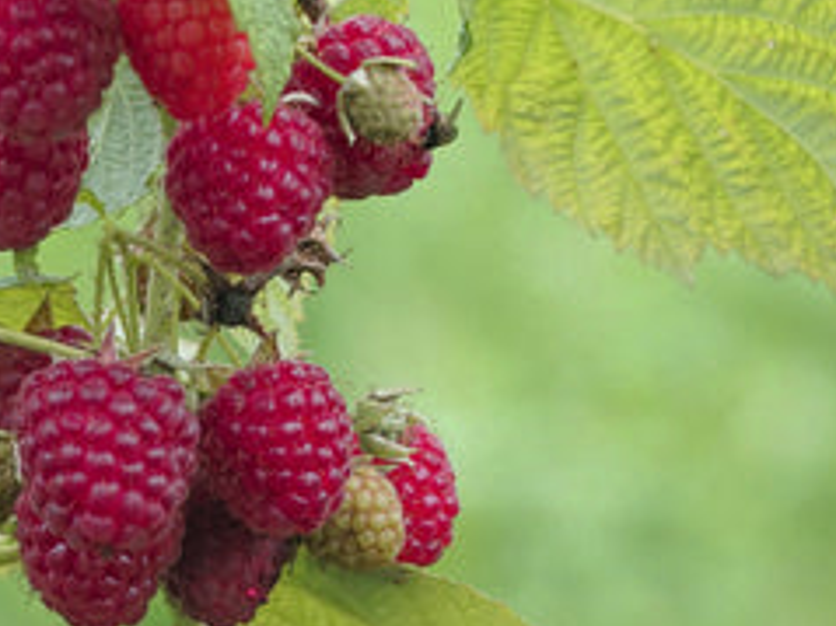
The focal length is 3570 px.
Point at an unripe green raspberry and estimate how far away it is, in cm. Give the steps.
Pixel: (362, 522)
Edge pixels: (341, 564), (383, 473)
Size in pixels = √((383 − 341)² + (564 − 473)²) = 100 px
Physical size ≈ 1.3 cm
Depth = focal length × physical size ÷ size in pixels = 3570 × 1.3 ÷ 100 = 46.4 cm
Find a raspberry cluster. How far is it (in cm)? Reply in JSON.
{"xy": [173, 19], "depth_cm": 40.4}
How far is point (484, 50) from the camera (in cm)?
48.1
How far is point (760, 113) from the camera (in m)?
0.471
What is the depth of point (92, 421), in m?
0.414
